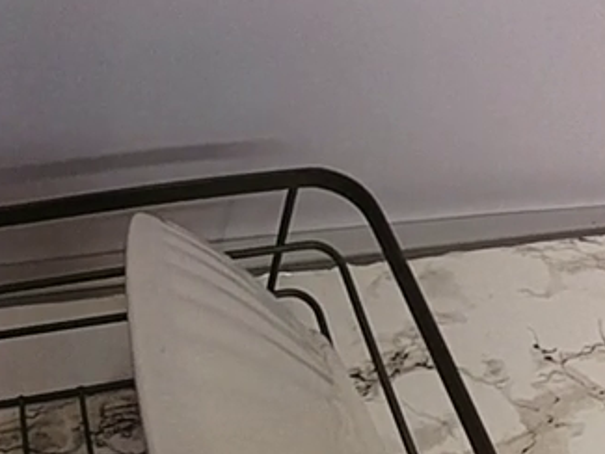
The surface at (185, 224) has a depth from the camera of 34 cm.
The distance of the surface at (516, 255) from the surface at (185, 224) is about 21 cm.
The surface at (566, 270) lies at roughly 39 cm from the camera.
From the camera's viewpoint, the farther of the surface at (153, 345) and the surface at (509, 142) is the surface at (509, 142).
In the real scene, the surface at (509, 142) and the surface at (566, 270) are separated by 10 cm, point to point.
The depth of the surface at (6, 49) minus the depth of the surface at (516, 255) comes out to -15 cm.
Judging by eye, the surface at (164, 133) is 30 cm from the camera.
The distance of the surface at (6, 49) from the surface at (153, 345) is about 21 cm.
